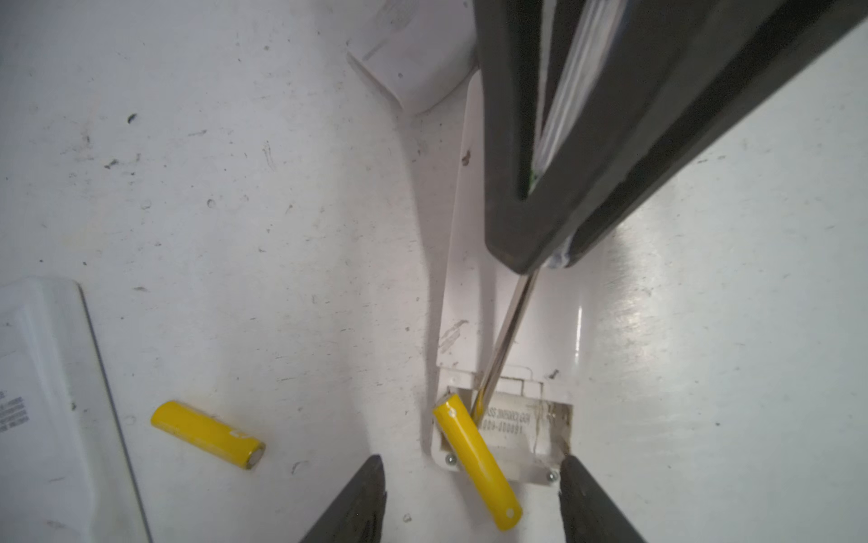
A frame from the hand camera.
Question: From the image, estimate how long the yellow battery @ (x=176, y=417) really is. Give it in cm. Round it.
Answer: 5 cm

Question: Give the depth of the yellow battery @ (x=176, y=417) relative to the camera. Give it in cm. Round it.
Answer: 12 cm

